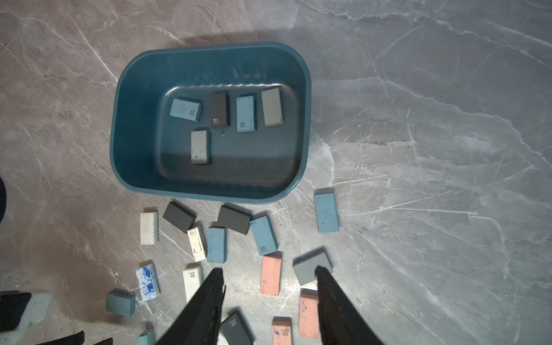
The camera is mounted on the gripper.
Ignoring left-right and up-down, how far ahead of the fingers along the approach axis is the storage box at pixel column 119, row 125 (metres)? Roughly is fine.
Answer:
0.18m.
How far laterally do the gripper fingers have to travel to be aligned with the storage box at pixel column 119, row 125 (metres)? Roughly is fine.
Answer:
Left 0.19m.
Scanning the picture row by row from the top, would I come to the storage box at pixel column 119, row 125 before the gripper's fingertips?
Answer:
Yes.
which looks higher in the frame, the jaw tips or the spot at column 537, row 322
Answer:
The jaw tips.
